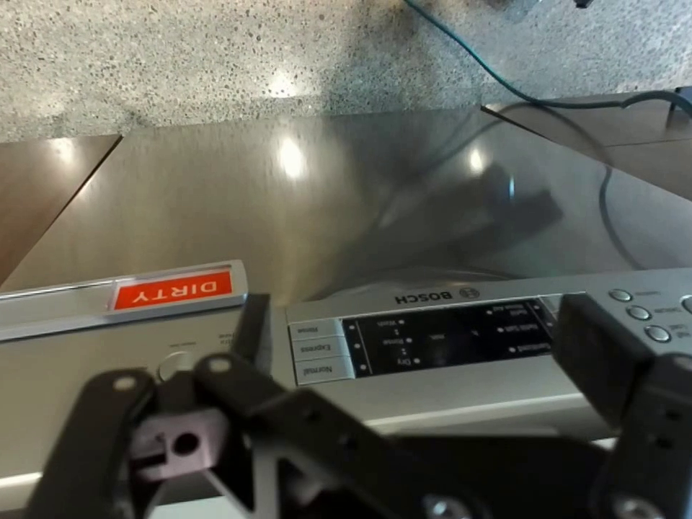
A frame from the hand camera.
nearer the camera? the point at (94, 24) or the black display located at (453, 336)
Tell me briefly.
Going with the black display located at (453, 336).
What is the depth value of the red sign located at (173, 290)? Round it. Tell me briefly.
Close to 35 centimetres.
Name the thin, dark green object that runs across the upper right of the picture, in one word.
Cable
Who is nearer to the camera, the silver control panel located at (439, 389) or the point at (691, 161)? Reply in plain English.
The silver control panel located at (439, 389), by the look of it.
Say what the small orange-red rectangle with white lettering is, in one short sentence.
It is a sign that reads "DIRTY".
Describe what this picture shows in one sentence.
A black gripper is held in front of a stainless steel Bosch dishwasher, seen upside down, with a speckled floor and a cable at the top of the picture.
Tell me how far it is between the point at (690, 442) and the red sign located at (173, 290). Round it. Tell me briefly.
Approximately 31 centimetres.
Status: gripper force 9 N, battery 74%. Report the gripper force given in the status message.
9 N
